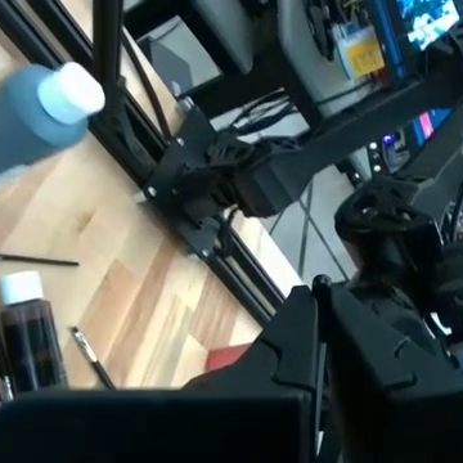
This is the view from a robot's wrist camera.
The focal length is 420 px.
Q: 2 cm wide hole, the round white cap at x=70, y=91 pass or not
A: No.
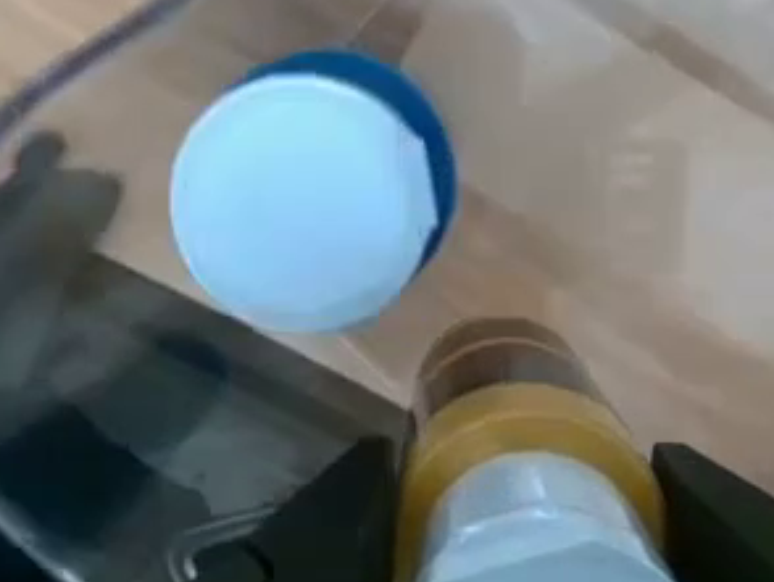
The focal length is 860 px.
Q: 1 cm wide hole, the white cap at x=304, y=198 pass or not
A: No.
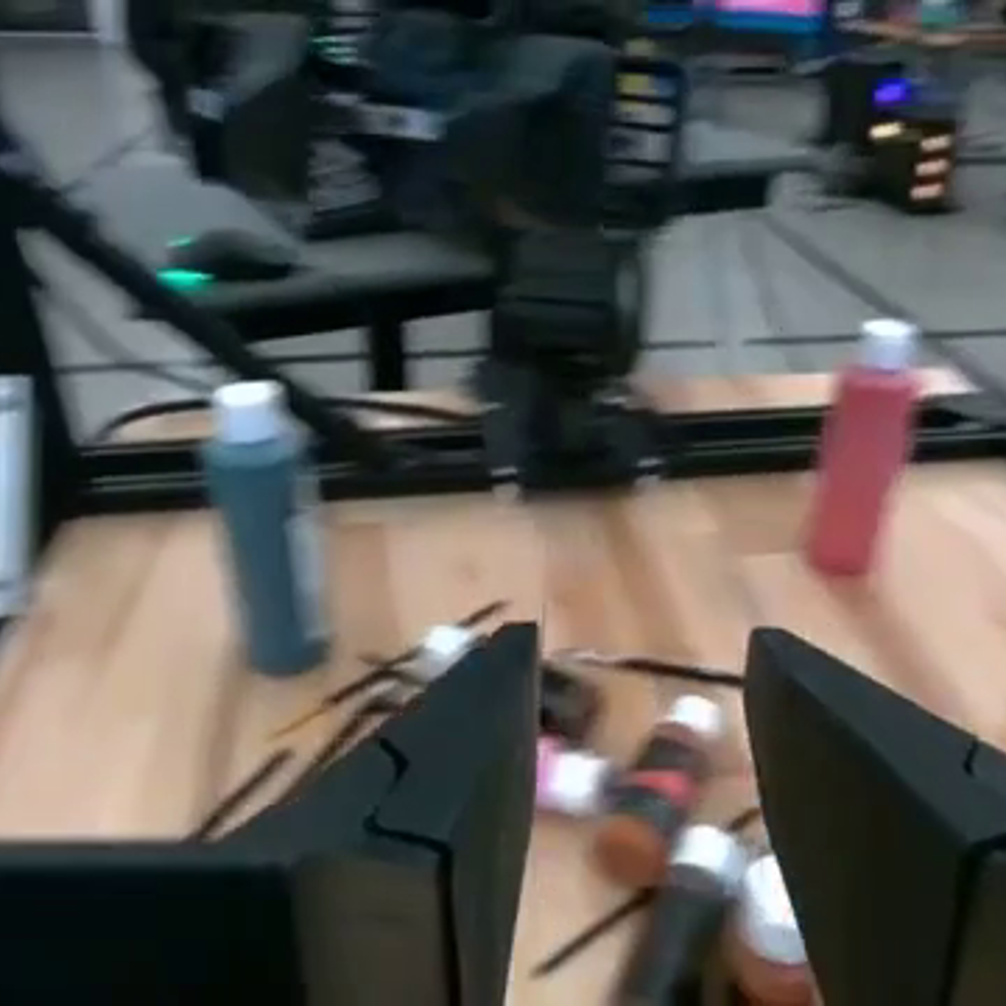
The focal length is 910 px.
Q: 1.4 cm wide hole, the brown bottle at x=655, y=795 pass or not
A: No.
